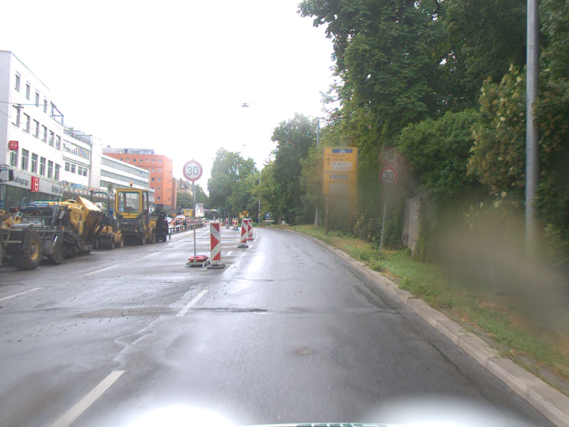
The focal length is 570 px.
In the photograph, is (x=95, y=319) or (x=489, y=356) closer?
(x=489, y=356)

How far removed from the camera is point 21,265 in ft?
50.2

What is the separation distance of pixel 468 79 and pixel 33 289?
17.5m

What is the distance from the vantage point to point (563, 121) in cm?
1276

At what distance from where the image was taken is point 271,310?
913cm

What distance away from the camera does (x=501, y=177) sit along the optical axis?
45.0 feet

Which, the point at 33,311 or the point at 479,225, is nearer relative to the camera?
the point at 33,311

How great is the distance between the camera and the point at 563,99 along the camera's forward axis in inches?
494

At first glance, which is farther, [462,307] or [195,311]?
[195,311]

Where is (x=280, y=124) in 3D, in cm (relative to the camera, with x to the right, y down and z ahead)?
(-53, -1050, 7103)

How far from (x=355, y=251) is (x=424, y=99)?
10.8m

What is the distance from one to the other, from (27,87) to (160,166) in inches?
2289

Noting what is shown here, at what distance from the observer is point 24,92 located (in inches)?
2541

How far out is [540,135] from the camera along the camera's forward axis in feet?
42.7

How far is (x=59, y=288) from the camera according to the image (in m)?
11.9

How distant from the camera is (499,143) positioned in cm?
1399

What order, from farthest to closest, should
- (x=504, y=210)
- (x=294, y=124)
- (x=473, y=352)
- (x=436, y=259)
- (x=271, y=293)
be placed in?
(x=294, y=124), (x=436, y=259), (x=504, y=210), (x=271, y=293), (x=473, y=352)

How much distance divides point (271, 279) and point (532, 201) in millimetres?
6254

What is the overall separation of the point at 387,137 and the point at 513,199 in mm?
13832

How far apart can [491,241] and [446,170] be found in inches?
137

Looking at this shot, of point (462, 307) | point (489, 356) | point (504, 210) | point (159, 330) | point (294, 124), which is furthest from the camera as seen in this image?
point (294, 124)

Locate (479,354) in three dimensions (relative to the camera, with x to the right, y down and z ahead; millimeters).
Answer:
(2085, 1443, 6060)

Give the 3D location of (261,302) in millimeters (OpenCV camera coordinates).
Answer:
(-401, 1470, 10004)
